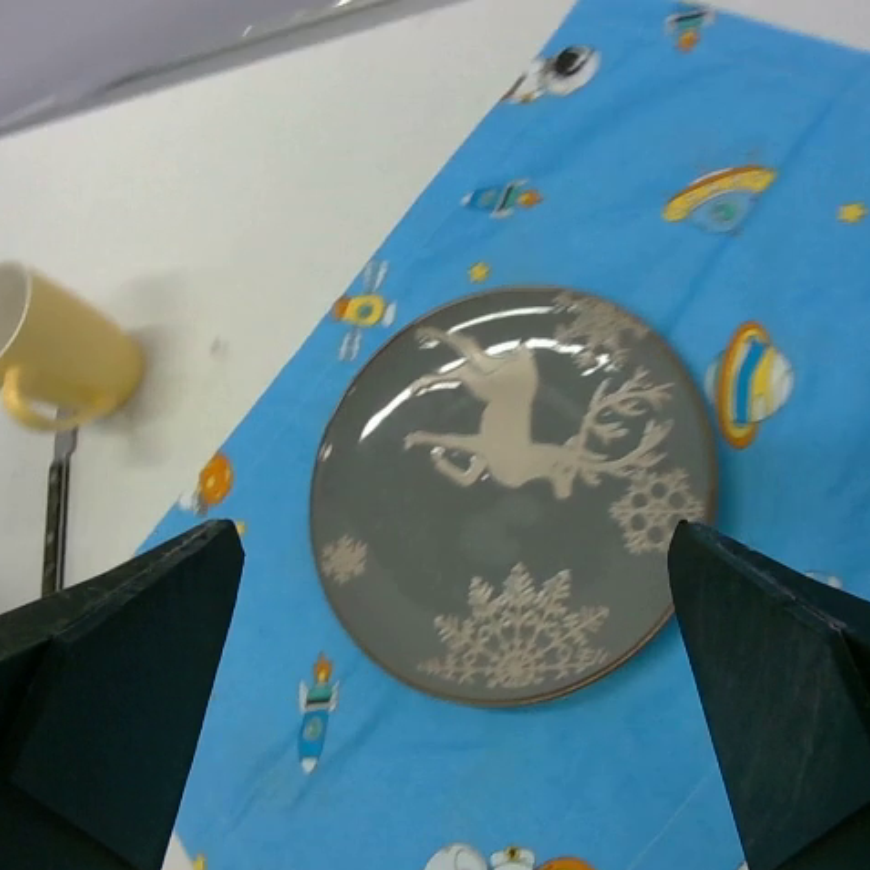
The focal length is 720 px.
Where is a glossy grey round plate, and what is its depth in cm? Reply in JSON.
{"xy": [511, 493], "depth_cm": 36.4}
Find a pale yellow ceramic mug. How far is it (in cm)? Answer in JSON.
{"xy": [41, 343], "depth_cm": 43.8}
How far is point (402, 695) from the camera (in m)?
0.360
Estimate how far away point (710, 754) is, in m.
0.296
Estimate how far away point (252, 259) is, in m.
0.507
